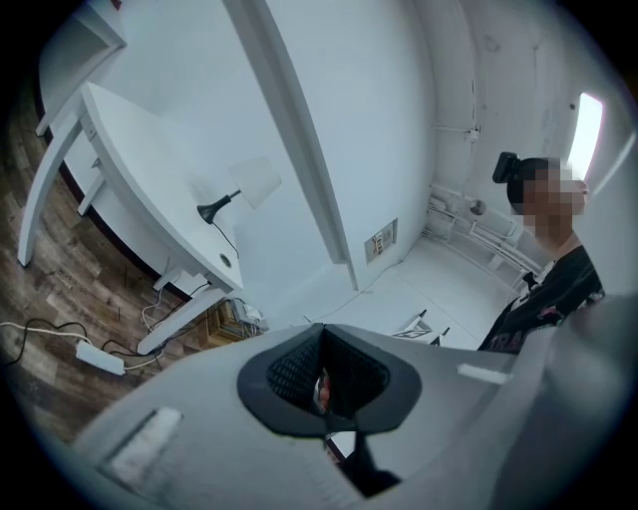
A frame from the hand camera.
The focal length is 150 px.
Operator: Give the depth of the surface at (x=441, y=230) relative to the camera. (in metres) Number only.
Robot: 1.984
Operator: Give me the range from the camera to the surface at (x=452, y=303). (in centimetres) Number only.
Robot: 158.8
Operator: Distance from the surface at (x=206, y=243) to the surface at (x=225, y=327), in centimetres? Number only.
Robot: 83.4
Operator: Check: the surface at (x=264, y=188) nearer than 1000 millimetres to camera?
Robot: yep
